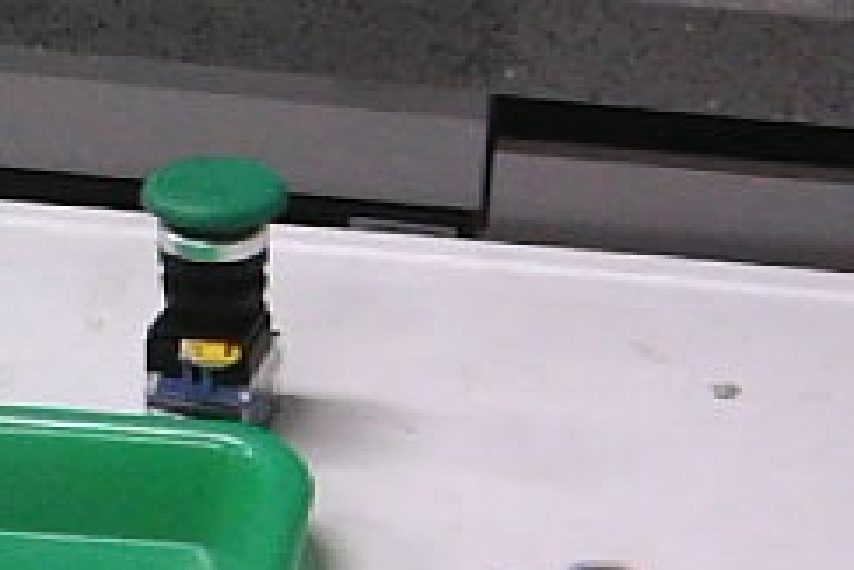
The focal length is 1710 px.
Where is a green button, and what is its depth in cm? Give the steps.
Location: (201, 194)
Opposite edges: (145, 197), (285, 197)
Size in pixels = 285 − 145 = 140 px
True size ≈ 3.7 cm
Distance = focal length × true size ÷ size in pixels = 1710 × 3.7 ÷ 140 = 45.2 cm
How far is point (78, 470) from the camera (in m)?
0.447
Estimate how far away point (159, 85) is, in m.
0.612
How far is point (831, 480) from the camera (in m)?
0.501
